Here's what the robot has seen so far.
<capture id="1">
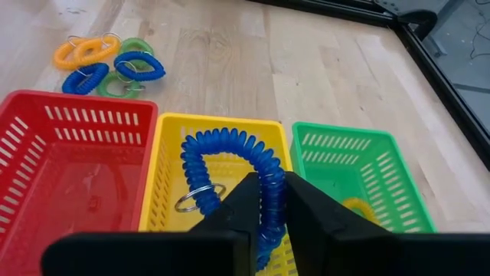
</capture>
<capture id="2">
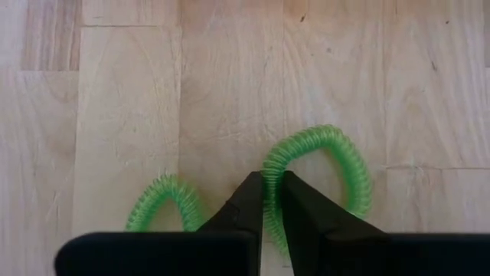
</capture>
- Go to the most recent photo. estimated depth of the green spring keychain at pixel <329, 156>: 9 cm
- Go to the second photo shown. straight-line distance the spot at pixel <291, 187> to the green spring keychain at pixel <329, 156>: 2 cm
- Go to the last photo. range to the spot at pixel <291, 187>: 9 cm
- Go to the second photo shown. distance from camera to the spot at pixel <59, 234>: 9 cm
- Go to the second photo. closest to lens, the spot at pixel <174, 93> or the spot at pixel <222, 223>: the spot at pixel <222, 223>
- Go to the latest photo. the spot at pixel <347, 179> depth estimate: 9 cm
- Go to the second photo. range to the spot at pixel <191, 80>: 9 cm
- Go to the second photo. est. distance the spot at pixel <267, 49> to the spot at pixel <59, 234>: 10 cm
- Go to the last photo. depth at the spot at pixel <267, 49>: 9 cm
